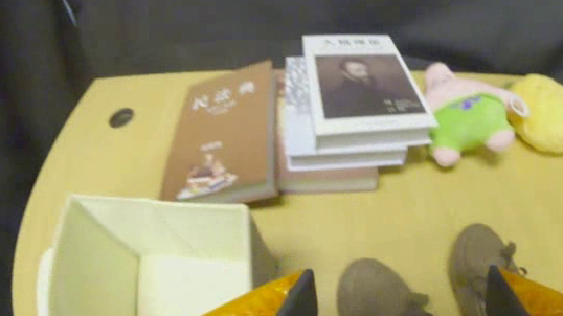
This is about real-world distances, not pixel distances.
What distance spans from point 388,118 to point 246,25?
54.3 centimetres

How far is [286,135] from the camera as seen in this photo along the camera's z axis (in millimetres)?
469

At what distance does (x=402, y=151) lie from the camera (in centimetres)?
45.2

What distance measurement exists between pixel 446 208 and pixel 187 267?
367mm

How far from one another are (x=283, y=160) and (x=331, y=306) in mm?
225

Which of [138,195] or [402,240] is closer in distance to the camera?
[402,240]

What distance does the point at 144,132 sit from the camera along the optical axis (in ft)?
2.030

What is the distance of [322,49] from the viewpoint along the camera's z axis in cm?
58.2

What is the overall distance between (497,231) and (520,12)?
654 mm

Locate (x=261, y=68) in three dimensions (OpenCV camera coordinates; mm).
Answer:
(-44, -178, 595)

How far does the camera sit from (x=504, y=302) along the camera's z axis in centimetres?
9.8

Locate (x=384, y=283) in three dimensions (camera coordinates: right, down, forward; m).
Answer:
(0.097, 0.150, 0.322)

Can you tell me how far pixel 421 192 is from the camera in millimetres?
472

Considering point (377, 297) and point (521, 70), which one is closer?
point (377, 297)

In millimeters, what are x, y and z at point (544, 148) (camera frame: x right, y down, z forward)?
(461, -17, 479)

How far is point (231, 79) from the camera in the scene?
59.9 centimetres

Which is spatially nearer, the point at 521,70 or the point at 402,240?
the point at 402,240

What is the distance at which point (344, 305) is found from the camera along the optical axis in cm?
32.6

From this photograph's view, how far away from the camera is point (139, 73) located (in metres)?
0.920

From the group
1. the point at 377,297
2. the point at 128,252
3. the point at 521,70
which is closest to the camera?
the point at 377,297

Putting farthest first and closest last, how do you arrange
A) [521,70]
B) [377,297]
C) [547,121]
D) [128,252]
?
1. [521,70]
2. [547,121]
3. [128,252]
4. [377,297]

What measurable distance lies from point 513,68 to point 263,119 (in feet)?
2.374

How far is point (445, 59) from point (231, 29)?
0.561m
